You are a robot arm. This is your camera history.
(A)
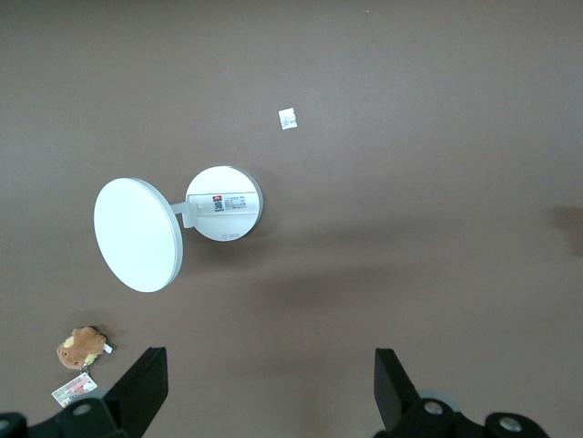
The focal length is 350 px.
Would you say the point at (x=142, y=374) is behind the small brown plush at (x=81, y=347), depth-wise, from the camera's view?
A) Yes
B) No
B)
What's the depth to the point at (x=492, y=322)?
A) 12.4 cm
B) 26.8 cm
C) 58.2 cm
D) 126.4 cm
C)
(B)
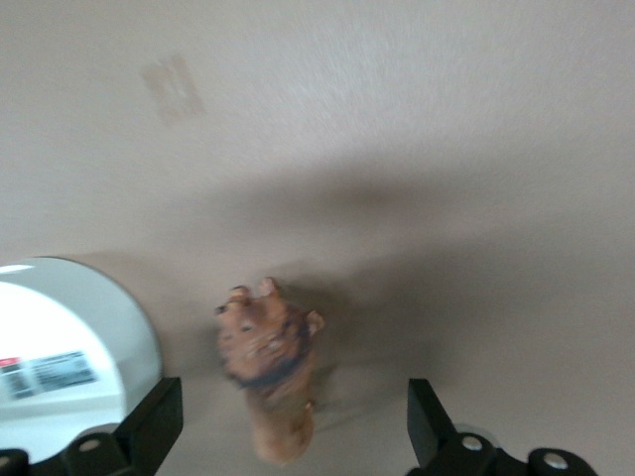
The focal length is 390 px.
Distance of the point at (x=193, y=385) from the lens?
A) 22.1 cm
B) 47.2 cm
A)
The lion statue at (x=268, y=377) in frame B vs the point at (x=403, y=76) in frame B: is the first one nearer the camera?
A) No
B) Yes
B)
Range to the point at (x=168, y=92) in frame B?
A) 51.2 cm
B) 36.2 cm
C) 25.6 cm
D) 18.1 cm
D)
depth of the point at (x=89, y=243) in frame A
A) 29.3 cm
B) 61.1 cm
B)
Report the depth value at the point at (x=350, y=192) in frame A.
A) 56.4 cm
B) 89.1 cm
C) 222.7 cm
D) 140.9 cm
A)
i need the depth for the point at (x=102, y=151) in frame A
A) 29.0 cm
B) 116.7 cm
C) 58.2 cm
C)
